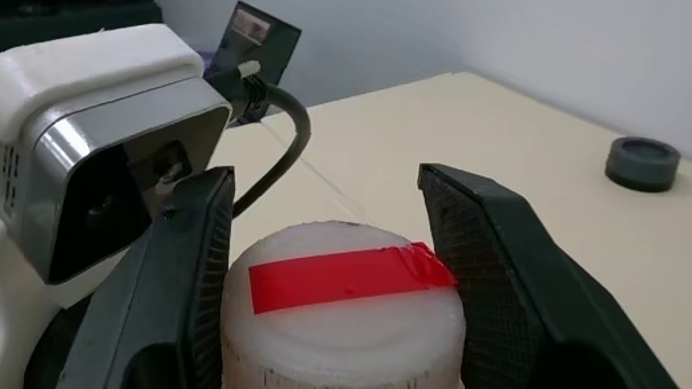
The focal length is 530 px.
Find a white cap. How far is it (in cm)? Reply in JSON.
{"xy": [339, 332], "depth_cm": 7.6}
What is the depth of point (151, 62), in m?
0.114
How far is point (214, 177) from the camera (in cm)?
9.4
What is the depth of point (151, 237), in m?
0.075
